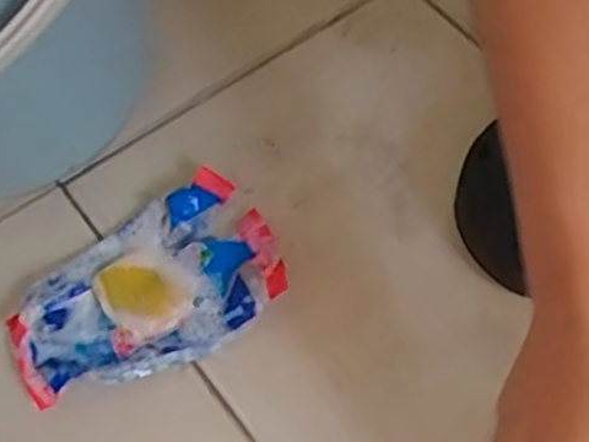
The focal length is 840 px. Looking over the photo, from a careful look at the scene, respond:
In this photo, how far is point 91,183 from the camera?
1.836ft

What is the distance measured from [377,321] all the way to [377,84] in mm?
180

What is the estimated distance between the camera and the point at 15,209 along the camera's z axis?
0.55 m

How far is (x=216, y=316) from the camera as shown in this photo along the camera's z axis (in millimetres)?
507

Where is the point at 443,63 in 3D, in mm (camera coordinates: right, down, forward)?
(107, -113, 597)

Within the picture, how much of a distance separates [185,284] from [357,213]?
0.396 feet

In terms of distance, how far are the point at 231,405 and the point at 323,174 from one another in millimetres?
167

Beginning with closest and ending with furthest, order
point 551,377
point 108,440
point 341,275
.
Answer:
point 551,377 < point 108,440 < point 341,275

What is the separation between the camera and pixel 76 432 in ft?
1.57

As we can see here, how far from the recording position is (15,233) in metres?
0.55

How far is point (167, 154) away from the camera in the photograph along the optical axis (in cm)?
56.7

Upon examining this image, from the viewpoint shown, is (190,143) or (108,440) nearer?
(108,440)

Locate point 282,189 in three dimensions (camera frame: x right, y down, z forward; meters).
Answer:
(-0.008, -0.021, 0.555)

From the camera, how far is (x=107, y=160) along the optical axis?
0.56m

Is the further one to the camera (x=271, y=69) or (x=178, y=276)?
(x=271, y=69)

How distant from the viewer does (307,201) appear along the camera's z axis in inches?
21.67

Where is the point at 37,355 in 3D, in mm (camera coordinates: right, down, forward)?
(-149, 78, 488)

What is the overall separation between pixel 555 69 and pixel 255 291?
0.23 m

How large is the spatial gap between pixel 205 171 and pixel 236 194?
0.090 ft

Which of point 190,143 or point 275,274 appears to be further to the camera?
point 190,143

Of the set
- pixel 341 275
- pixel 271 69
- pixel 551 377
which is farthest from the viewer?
pixel 271 69

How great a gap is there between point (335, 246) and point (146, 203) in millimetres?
125

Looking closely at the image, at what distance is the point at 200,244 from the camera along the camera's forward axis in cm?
53.0
